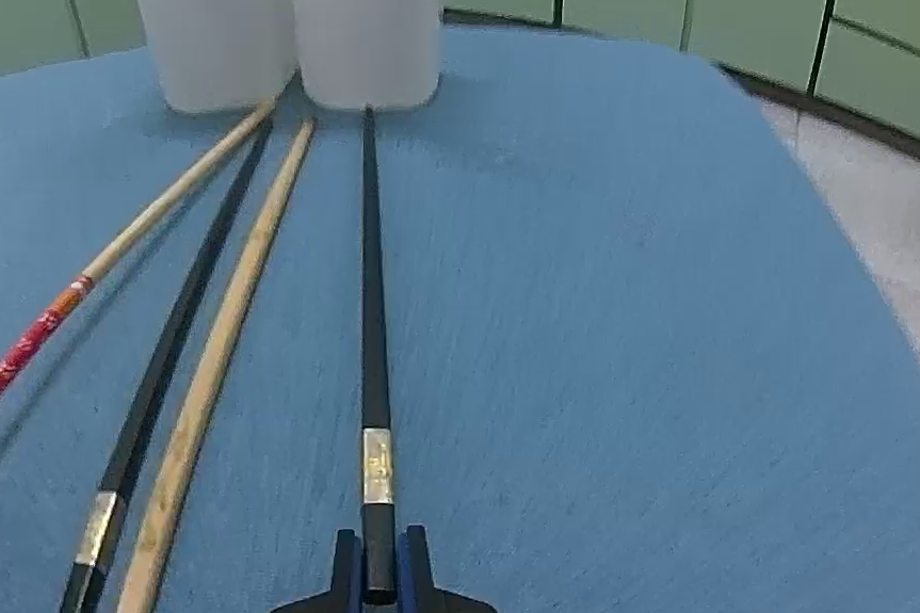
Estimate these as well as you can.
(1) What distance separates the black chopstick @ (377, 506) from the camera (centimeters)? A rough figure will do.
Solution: 14
